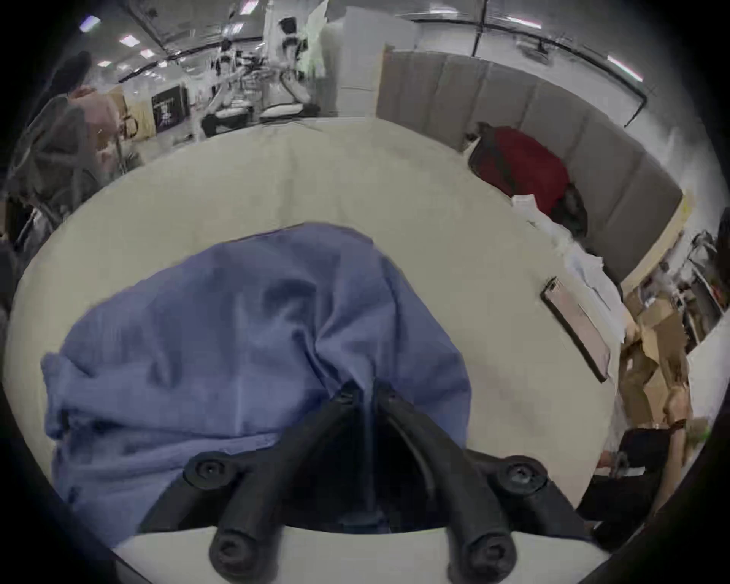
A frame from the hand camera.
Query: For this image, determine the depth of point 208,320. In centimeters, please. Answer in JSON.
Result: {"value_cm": 12.3}
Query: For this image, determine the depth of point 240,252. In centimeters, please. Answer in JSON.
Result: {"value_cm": 15.4}
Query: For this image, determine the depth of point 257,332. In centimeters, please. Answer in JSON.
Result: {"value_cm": 12.2}
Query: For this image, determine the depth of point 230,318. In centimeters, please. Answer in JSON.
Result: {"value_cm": 12.6}
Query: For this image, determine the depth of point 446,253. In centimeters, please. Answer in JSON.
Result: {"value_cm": 22.1}
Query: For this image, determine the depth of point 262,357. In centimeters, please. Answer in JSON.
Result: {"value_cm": 11.5}
